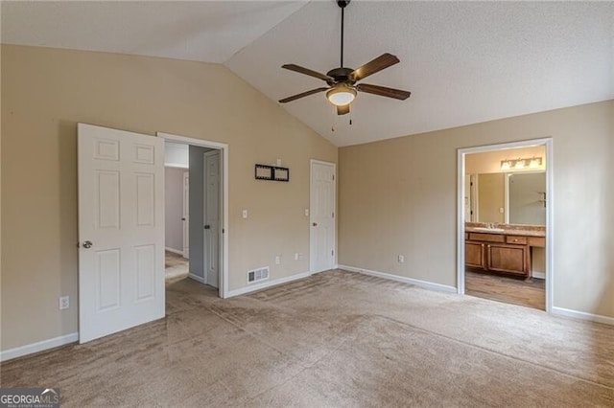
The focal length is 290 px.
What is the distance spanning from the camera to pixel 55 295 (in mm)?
2723

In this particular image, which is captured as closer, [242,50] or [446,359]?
[446,359]

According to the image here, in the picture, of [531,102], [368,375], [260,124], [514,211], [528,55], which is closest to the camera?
[368,375]

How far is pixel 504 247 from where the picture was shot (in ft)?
17.1

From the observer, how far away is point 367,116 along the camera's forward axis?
4.51 metres

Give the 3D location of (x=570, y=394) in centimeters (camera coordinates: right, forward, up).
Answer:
(185, 205, -134)

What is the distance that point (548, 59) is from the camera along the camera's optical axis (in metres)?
2.85

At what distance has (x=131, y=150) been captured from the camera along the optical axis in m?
3.05

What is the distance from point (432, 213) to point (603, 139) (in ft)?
6.86

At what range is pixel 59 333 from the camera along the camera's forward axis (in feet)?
8.96

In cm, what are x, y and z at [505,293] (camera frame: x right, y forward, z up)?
(296, 434, -134)

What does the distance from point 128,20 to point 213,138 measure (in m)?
1.59

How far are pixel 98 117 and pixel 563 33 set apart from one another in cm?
440

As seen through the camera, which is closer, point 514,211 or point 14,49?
point 14,49

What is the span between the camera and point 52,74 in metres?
2.69

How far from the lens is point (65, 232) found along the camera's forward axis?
278 centimetres

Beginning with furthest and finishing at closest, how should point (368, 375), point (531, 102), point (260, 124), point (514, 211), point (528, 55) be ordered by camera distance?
1. point (514, 211)
2. point (260, 124)
3. point (531, 102)
4. point (528, 55)
5. point (368, 375)

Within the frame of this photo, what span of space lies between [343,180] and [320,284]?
2.17 metres

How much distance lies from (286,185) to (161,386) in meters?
3.28

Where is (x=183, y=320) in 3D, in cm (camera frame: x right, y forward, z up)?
(-139, 327, -131)

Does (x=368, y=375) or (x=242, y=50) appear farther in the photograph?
(x=242, y=50)

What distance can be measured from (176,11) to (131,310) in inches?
116

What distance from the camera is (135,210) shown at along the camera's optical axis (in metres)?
3.09
